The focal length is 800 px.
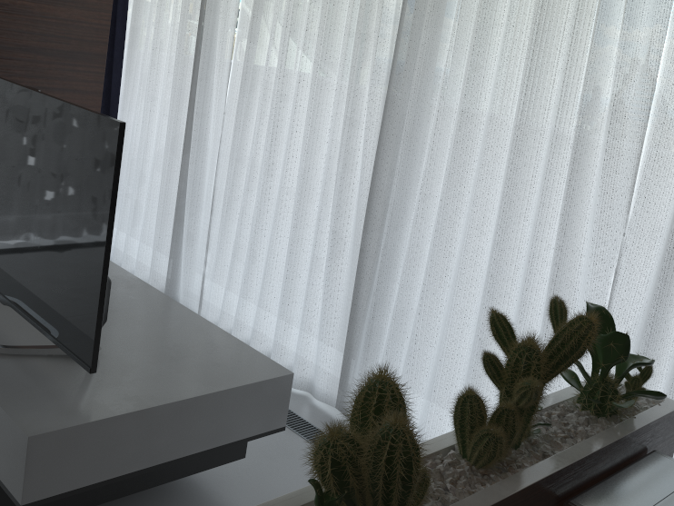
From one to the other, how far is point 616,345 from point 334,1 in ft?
7.51

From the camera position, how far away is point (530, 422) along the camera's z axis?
1372 millimetres

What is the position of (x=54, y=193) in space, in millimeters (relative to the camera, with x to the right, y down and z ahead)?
(-829, -176, 2385)

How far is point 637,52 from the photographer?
244 centimetres

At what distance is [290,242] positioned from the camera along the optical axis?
3662 mm

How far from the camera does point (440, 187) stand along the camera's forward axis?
3077 millimetres

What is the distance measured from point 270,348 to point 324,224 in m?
0.74

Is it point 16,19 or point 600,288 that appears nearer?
point 600,288

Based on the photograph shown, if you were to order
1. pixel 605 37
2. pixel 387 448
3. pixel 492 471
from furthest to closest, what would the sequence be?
1. pixel 605 37
2. pixel 492 471
3. pixel 387 448

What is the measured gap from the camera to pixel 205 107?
4.13m

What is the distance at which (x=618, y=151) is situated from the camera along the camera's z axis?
2506mm

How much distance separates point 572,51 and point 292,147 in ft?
4.86

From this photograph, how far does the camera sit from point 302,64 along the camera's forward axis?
11.7 feet

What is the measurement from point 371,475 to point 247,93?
9.80 feet

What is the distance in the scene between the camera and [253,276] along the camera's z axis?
12.9ft

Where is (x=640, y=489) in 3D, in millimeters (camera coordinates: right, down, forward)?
(534, 412, 1447)

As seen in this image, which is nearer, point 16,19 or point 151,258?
point 16,19

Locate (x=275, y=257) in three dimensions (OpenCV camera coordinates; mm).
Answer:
(-287, 18, 3803)

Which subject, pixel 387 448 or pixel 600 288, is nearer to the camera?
pixel 387 448

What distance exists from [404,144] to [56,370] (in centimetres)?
146

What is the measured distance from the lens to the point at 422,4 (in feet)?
9.94

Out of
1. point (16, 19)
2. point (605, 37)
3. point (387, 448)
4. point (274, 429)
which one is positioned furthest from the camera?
point (16, 19)

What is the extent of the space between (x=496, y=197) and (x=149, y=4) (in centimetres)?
260
